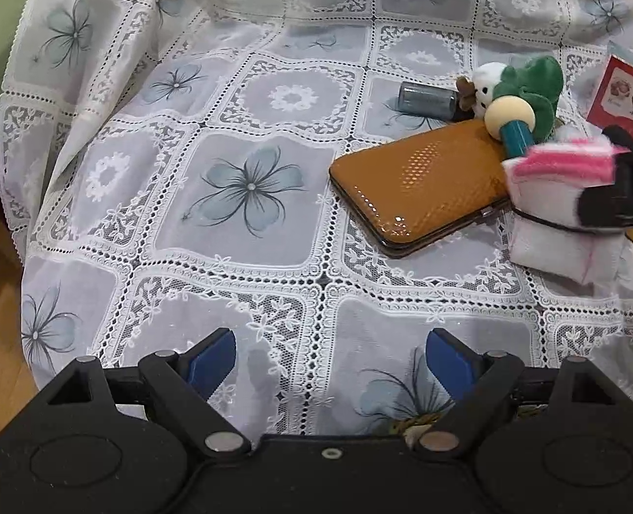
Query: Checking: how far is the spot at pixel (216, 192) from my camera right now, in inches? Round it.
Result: 9
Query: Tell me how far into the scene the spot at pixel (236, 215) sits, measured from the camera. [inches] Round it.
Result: 9
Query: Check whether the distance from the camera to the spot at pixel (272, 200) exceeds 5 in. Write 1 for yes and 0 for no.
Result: 1
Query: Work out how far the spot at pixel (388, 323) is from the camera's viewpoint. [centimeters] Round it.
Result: 18
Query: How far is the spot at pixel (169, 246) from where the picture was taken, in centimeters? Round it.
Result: 21
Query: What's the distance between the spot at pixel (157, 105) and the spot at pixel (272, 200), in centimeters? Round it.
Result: 17
